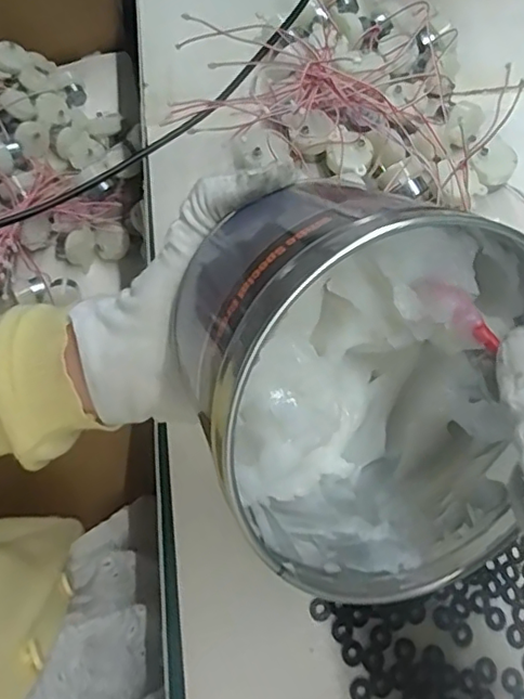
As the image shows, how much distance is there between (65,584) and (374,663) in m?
0.159

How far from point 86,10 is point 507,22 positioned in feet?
1.407

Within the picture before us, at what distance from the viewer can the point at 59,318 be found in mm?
303

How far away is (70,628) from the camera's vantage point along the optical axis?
321 millimetres

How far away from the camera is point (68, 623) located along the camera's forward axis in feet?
1.055

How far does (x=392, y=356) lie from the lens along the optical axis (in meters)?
0.267

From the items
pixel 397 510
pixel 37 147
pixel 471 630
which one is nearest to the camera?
pixel 397 510

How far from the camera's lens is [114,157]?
0.558m

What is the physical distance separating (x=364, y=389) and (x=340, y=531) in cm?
5.8

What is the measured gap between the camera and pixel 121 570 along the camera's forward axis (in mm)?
414

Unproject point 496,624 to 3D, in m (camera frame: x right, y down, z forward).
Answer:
(0.120, 0.136, 0.322)

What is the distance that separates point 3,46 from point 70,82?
0.256ft

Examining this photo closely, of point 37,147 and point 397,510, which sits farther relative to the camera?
point 37,147

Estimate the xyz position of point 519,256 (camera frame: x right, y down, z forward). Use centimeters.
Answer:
(9.2, -3.3, 20.6)

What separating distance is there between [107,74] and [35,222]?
0.757 feet

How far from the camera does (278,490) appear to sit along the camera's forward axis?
240 millimetres

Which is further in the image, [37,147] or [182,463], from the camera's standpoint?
[37,147]

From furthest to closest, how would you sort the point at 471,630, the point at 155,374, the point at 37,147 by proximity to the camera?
the point at 37,147 → the point at 471,630 → the point at 155,374

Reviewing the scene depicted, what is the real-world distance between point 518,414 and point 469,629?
0.187 m

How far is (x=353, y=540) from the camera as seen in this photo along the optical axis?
241mm

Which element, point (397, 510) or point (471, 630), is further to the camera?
point (471, 630)

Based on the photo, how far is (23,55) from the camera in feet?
2.022

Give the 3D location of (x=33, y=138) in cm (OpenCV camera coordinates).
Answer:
(-21.0, -19.7, 55.4)
